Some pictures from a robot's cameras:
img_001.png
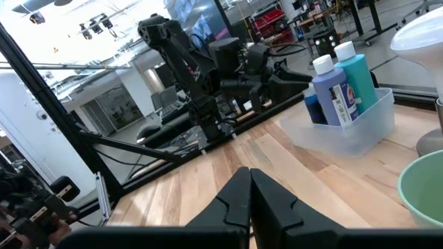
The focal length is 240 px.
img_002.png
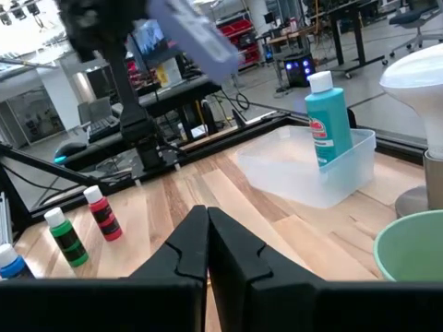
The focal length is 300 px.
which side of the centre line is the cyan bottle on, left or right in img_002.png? Right.
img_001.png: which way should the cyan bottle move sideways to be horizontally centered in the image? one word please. Left.
